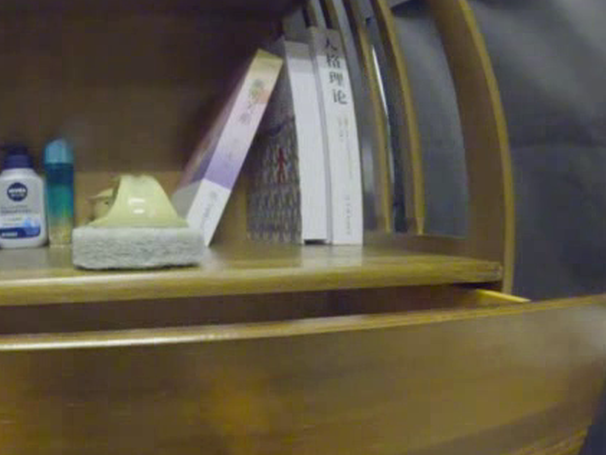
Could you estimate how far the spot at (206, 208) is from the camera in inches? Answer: Approx. 16.5 inches.
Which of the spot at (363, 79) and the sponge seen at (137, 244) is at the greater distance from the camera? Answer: The spot at (363, 79).
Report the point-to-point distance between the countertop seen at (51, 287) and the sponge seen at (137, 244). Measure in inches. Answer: Approx. 2.1 inches.
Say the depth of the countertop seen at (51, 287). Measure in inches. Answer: Approx. 7.5 inches.
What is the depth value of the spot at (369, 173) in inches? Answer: Approx. 19.1 inches.
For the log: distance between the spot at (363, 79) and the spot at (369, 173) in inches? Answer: Approx. 4.4 inches.
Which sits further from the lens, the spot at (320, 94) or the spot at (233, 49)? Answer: The spot at (233, 49).
